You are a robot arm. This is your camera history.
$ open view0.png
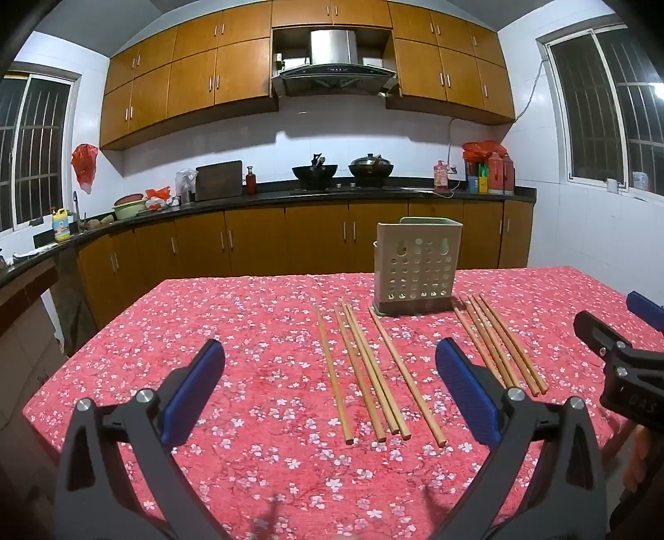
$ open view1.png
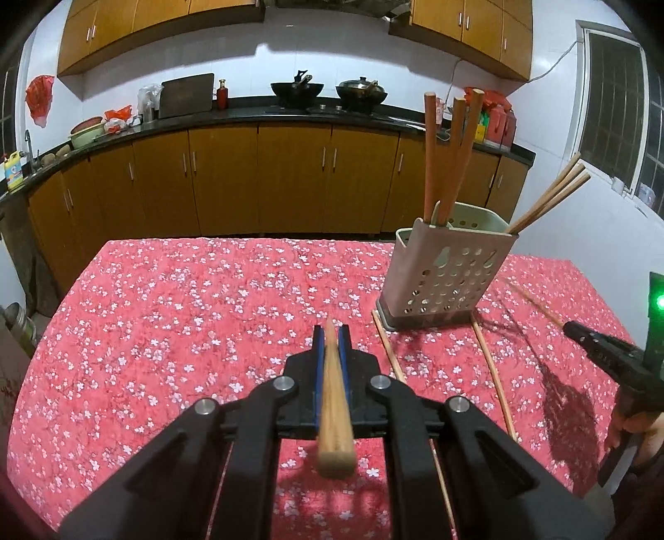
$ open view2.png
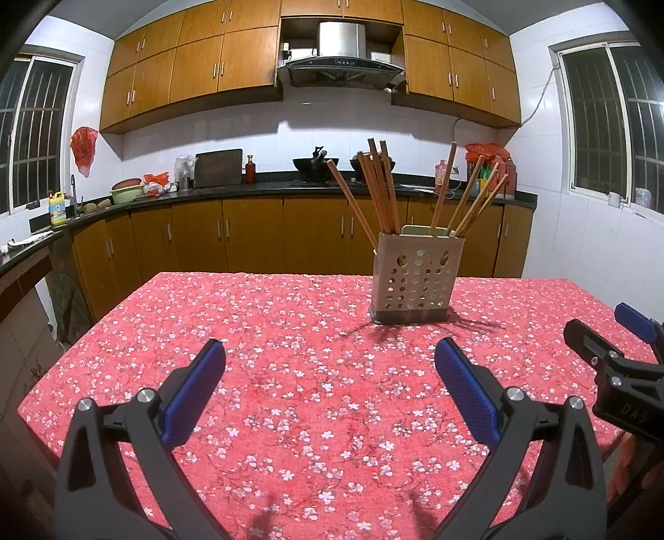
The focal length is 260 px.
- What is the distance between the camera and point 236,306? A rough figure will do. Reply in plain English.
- 42 cm.
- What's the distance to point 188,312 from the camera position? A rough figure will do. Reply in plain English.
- It's about 39 cm away.
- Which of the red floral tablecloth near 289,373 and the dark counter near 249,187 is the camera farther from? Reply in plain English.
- The dark counter, I'd say.
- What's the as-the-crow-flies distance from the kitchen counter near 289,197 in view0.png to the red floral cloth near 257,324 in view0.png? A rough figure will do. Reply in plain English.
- approx 117 cm
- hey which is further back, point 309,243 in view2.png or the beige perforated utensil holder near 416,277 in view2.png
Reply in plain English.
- Point 309,243 in view2.png is the farther one.
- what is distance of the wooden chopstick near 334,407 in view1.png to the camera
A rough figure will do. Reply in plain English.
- The wooden chopstick near 334,407 in view1.png sits about 7 cm away.
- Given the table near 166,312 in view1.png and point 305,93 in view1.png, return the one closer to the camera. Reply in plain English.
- The table near 166,312 in view1.png is in front.
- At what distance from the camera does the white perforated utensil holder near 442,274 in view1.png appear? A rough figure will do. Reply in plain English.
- Depth: 24 cm.
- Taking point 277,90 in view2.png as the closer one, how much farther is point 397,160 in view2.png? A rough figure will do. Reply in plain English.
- By about 44 cm.
